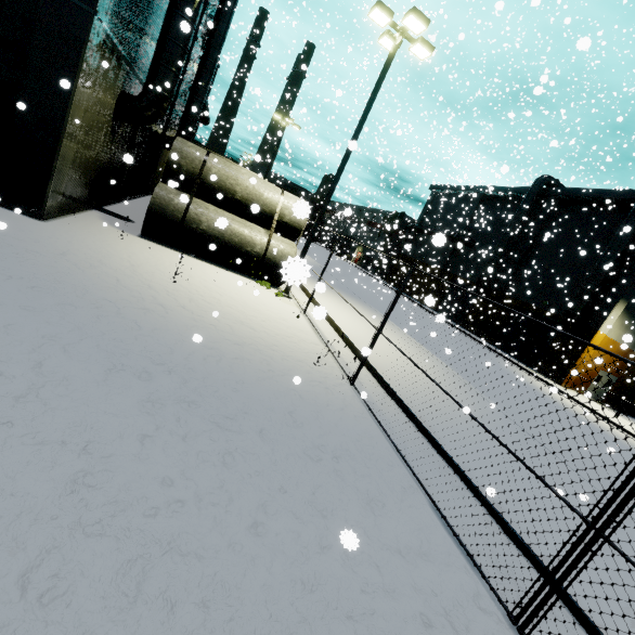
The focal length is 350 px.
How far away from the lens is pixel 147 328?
6274mm

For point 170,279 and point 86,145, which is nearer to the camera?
point 170,279

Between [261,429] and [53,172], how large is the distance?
8889mm

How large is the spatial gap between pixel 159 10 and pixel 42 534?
17.6 m

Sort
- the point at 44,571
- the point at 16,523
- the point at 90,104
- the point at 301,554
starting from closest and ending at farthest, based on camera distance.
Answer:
1. the point at 44,571
2. the point at 16,523
3. the point at 301,554
4. the point at 90,104

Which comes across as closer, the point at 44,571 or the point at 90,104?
the point at 44,571

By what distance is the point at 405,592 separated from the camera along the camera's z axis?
136 inches

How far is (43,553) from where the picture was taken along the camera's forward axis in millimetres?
2477

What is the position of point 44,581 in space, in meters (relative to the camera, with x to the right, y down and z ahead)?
(-1.83, 1.77, 2.34)

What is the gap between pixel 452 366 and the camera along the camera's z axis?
53.0 feet

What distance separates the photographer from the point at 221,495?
358 cm

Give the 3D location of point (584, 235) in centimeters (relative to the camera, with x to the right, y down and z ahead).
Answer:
(2289, -698, 2942)

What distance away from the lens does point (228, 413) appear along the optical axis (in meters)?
4.96

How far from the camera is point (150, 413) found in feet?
14.0

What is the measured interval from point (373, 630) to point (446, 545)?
6.04 feet

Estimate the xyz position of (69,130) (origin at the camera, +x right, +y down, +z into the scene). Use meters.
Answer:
(-6.30, -4.75, 8.98)

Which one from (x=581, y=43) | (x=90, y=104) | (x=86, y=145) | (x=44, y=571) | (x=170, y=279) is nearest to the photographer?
(x=44, y=571)

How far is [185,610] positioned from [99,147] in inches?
560

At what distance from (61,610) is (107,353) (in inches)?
134

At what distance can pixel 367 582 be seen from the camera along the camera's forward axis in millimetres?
3380

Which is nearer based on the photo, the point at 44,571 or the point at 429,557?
the point at 44,571

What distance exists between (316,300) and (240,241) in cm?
405

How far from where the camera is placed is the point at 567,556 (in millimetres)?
3435
